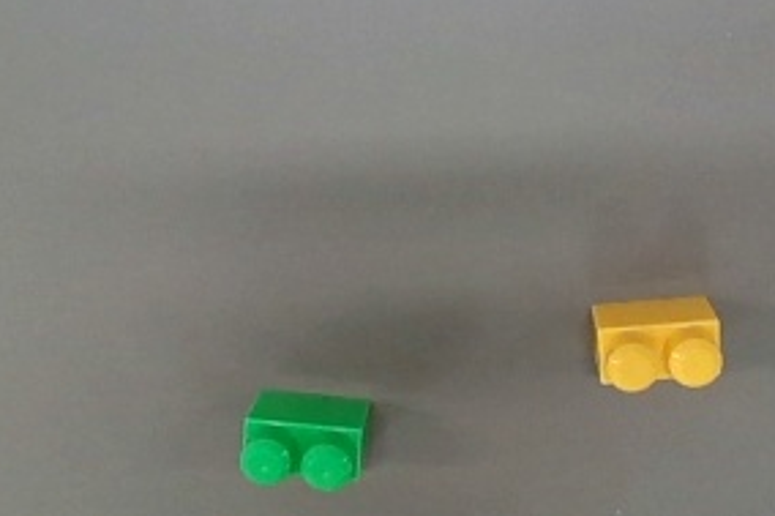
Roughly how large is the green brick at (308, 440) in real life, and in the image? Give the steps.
Real size ≈ 6.6 cm
Opposite edges: (241, 434), (366, 446)
Size in the image = √((366 − 241)² + (446 − 434)²) = 126 px
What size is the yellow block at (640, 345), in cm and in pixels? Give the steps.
Real size ≈ 6.5 cm
Opposite edges: (593, 349), (721, 339)
Size in the image = √((721 − 593)² + (349 − 339)²) = 128 px
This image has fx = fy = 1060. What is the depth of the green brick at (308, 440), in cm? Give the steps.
Depth = focal length × real size / size in the image = 1060 × 6.6 / 126 = 55.5 cm
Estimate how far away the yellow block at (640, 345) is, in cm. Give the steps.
Depth = focal length × real size / size in the image = 1060 × 6.5 / 128 = 53.8 cm
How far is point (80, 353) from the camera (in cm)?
58.7
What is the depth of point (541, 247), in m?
0.568
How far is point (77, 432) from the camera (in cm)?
59.8
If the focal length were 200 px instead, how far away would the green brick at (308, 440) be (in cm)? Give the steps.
Depth = focal length × real size / size in the image = 200 × 6.6 / 126 = 10.5 cm
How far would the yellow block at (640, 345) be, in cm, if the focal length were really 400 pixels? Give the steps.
Depth = focal length × real size / size in the image = 400 × 6.5 / 128 = 20.3 cm
